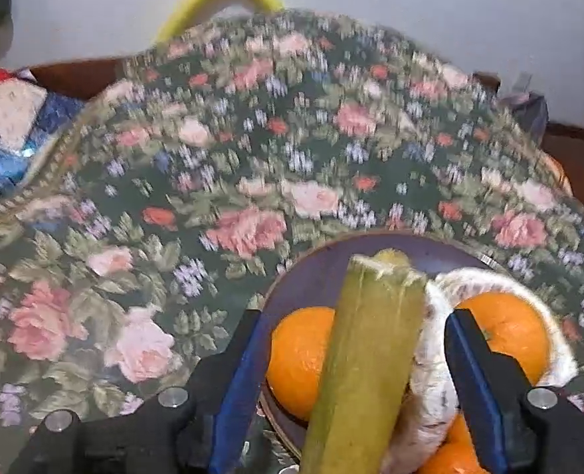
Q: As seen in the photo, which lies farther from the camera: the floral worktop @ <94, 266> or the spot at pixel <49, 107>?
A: the spot at pixel <49, 107>
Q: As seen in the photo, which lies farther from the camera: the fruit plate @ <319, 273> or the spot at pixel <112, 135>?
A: the spot at pixel <112, 135>
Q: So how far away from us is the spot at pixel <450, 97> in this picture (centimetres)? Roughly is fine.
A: 53 cm
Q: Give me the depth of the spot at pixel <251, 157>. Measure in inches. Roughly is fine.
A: 16 in
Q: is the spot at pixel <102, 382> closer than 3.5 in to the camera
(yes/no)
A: no
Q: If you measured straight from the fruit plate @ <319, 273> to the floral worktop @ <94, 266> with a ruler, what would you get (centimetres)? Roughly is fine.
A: 15 cm
